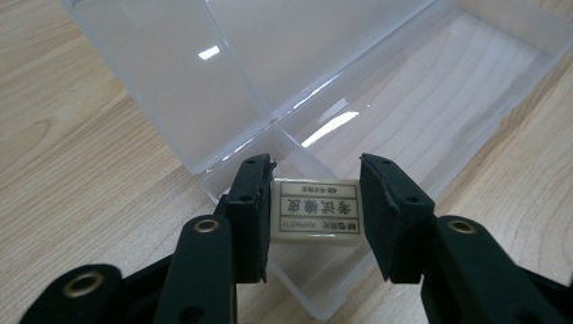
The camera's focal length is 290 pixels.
Please identify which of the cream eraser at pixel (315,218) and the point at (247,127) is nearest the camera.
The cream eraser at pixel (315,218).
What's the 3D distance the box tray at pixel (431,101) to the cream eraser at pixel (315,218)?
11.0 centimetres.
How far is the point at (120,74) from the point at (247,127)?
5.4 centimetres.
I'd like the distance from the camera to the point at (533,258).
12.5 centimetres.
From the camera's point of view, is the point at (43,250) more than 5.9 centimetres away? (yes/no)
Yes.
I'm trying to figure out if the box tray at pixel (431,101) or the point at (120,74) is closer to the camera. Which?
The point at (120,74).
